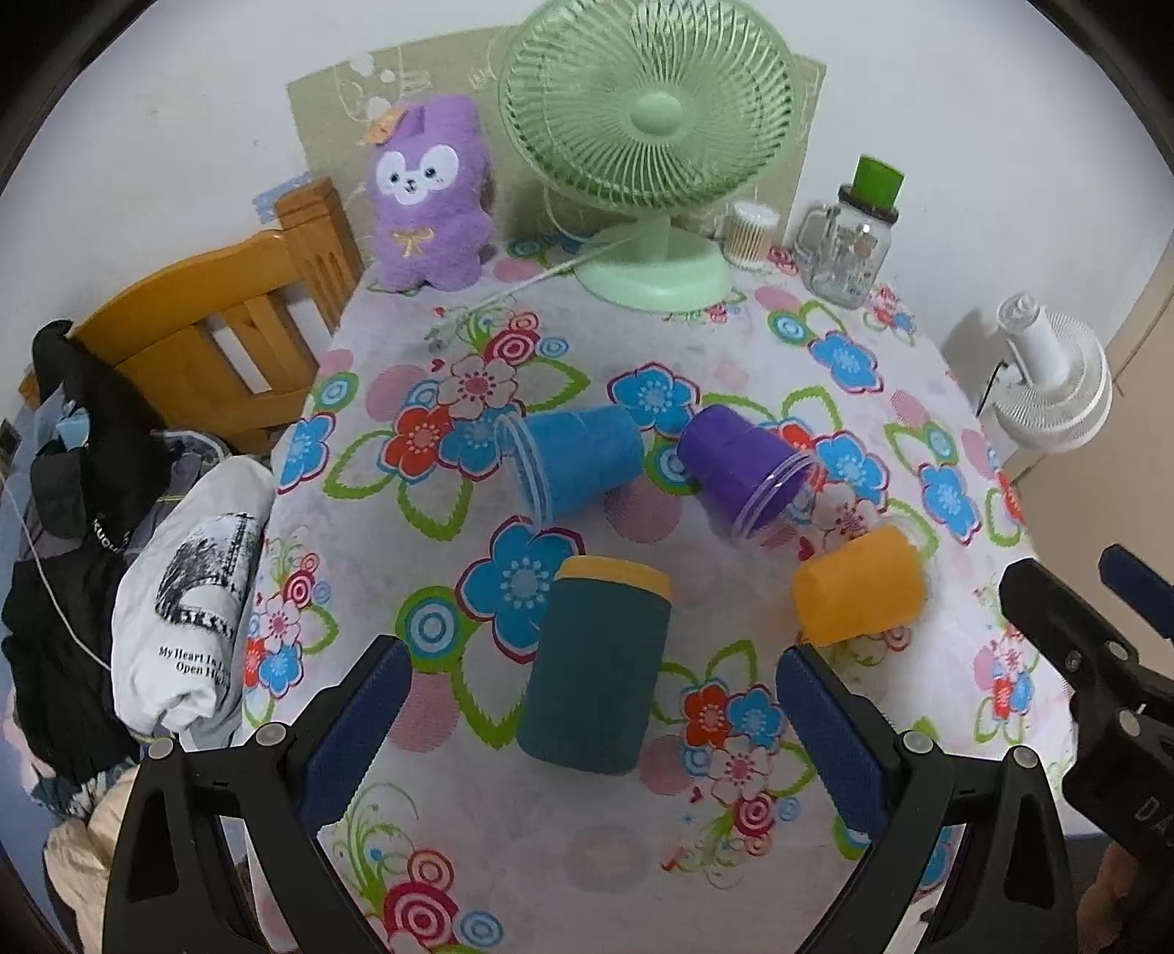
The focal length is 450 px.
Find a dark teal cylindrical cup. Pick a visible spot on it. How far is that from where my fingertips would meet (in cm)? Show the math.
Where the fingertips would meet: at (590, 628), depth ≈ 13.1 cm
Dark teal cylindrical cup: at (596, 665), depth ≈ 21.0 cm
Forward = object depth − fingertip depth = 21.0 − 13.1 = 7.9 cm
Right of the fingertips ≈ 0.3 cm
Down from the fingertips ≈ 4.0 cm
Total distance = √(forward² + right² + down²) = √(7.9² + 0.3² + 4.0²) = 8.9 cm
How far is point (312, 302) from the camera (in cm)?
50.9
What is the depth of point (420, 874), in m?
0.193
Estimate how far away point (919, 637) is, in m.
0.261
